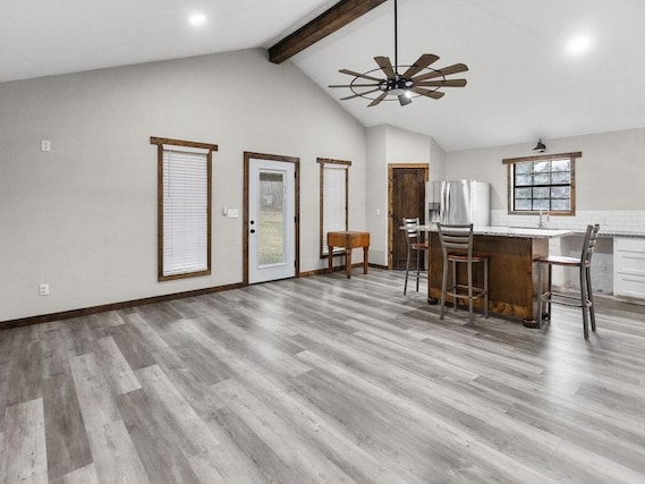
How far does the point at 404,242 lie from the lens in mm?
7427

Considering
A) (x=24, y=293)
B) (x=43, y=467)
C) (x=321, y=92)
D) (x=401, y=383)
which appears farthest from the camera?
(x=321, y=92)

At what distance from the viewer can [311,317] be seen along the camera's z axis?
426 centimetres

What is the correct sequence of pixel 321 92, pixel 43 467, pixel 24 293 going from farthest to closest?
pixel 321 92
pixel 24 293
pixel 43 467

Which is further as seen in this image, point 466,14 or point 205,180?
point 205,180

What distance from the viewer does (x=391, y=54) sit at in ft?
18.3

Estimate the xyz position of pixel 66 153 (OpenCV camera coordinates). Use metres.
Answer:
(-2.86, -0.99, 4.18)

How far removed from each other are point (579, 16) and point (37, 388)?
591cm

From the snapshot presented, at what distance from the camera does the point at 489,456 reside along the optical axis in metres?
1.89

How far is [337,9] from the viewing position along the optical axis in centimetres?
476

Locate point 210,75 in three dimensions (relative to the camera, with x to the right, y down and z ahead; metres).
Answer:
(-1.61, -2.38, 5.37)

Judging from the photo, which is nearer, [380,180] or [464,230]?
[464,230]

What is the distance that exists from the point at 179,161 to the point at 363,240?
3372mm

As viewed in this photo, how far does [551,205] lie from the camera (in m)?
6.44

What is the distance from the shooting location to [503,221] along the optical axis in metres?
7.02

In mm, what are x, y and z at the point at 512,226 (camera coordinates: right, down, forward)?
(3465, -290, 6875)

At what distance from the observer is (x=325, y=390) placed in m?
2.57

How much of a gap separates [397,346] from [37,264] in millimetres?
3875

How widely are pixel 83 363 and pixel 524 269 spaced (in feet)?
13.9

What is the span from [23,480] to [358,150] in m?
6.93

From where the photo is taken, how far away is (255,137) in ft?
19.6

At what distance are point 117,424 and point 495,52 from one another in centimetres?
555

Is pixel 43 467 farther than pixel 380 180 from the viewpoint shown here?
No
